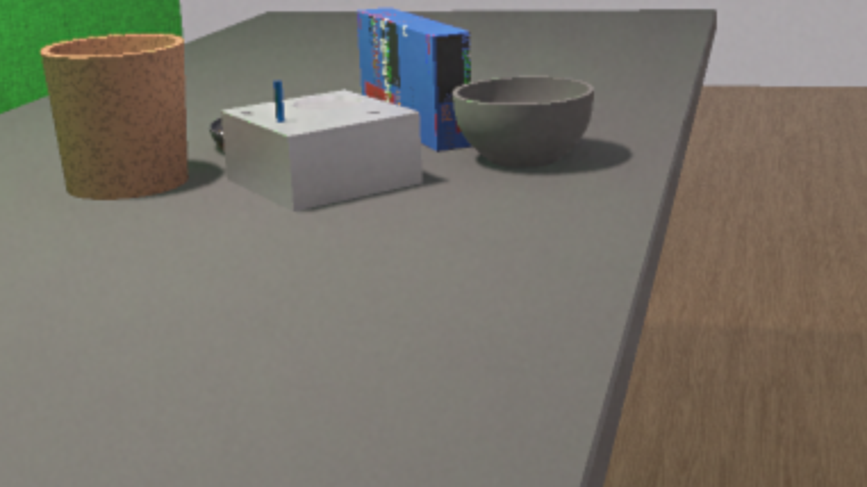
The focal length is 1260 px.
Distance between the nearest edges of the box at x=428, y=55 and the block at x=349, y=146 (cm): 5.4
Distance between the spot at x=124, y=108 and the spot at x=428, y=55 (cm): 22.5
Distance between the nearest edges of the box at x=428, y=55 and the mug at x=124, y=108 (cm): 17.4
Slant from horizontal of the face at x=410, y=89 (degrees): 90
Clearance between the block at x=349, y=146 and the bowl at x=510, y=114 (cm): 4.1
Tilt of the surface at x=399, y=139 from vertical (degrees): 0
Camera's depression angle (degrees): 18
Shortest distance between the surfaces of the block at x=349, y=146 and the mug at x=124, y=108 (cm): 2.6
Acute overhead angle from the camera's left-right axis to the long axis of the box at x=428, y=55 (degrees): 67
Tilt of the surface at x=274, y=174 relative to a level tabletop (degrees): 90
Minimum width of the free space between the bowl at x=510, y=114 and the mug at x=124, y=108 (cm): 18.9
